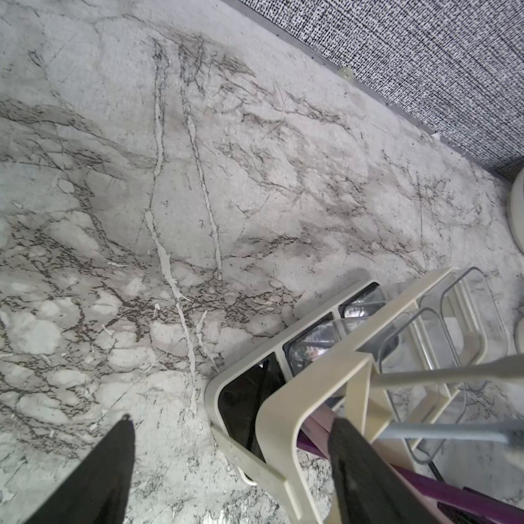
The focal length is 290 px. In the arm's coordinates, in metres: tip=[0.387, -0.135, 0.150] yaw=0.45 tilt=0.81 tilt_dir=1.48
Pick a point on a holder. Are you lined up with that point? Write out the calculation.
Holder: pixel (273, 435)
Where the gripper would land if lowered straight down: (140, 376)
Error right in the picture ≈ 0.046 m
Error up in the picture ≈ -0.018 m
Picture right, in the arm's axes = (cos(yaw), sin(yaw)) = (cos(0.45), sin(0.45)) = (0.900, 0.435)
Picture up, in the arm's axes = (-sin(yaw), cos(yaw)) = (-0.435, 0.900)
Move = error right × picture right + error up × picture up = 0.046 × (0.900, 0.435) + (-0.018) × (-0.435, 0.900) = (0.049, 0.004) m
Target = tip + move = (0.387, -0.135) + (0.049, 0.004) = (0.436, -0.131) m
Length of the move = √(0.049² + 0.004²) = 0.049 m
Lined up (within 0.02 m)? 0.049 ≥ 0.02, so no
